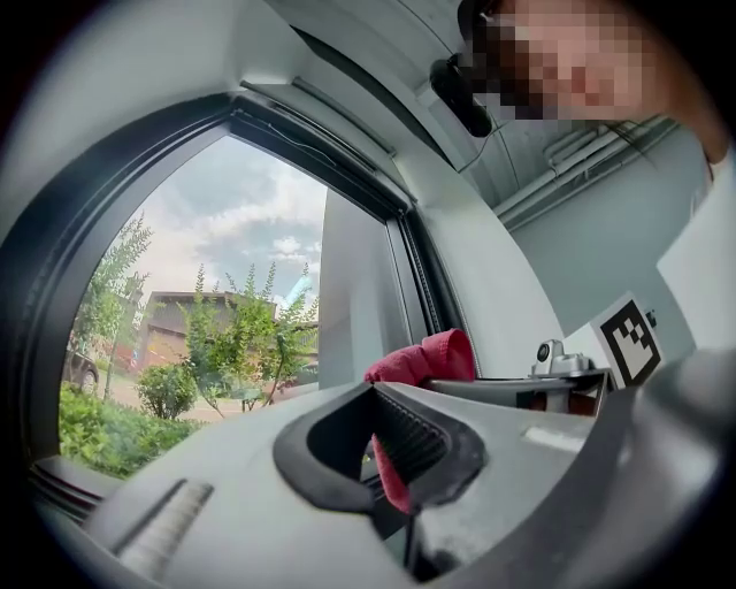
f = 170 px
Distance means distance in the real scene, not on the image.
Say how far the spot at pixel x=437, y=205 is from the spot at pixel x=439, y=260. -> That's roughly 0.250 meters.
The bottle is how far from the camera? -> I can't find the bottle in this picture.
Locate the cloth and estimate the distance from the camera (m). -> x=426, y=359, 0.130 meters
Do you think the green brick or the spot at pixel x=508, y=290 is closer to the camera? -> No green brick in view, so I can't say.
